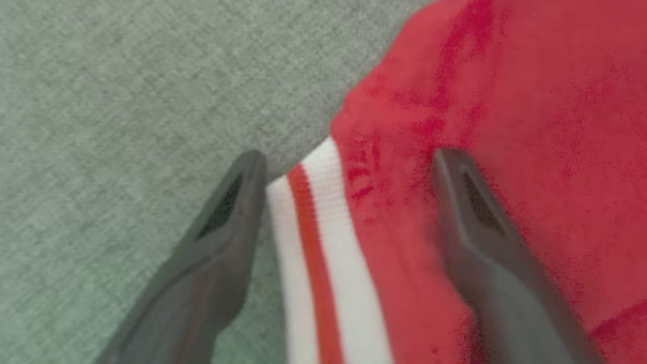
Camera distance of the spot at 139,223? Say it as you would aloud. Eleven centimetres.
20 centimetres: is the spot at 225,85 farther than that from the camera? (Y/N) N.
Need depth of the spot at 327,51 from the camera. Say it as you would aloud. Eleven centimetres.
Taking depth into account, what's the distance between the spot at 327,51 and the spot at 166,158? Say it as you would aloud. Four centimetres.
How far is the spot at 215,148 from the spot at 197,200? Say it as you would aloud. One centimetre.
